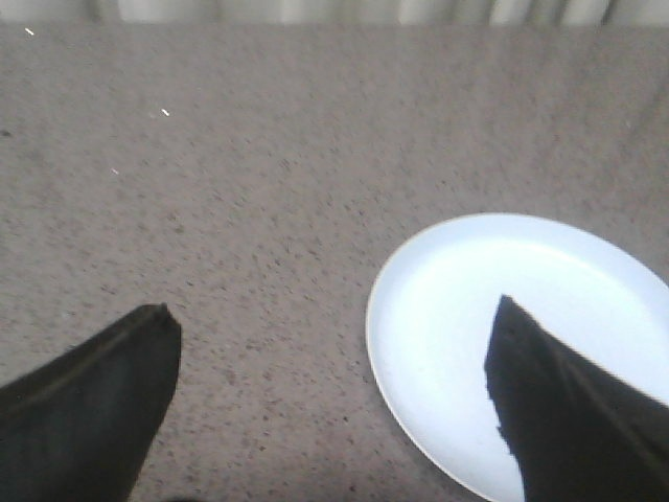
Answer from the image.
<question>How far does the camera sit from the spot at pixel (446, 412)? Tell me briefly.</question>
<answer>It's 10.6 inches away.</answer>
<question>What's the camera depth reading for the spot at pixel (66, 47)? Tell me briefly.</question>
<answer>Looks like 20.6 inches.</answer>
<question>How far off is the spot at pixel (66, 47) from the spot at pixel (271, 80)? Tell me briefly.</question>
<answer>I get 8.6 inches.</answer>
